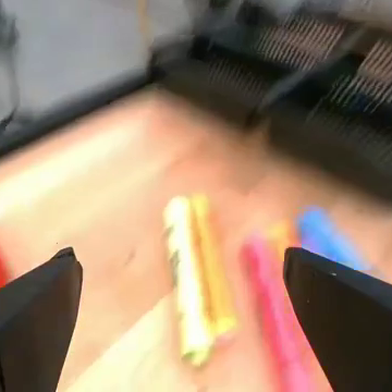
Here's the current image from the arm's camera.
Is the fingertip distance to the orange marker at (215, 272) shorter than 10 centimeters? Return a boolean.
Answer: false
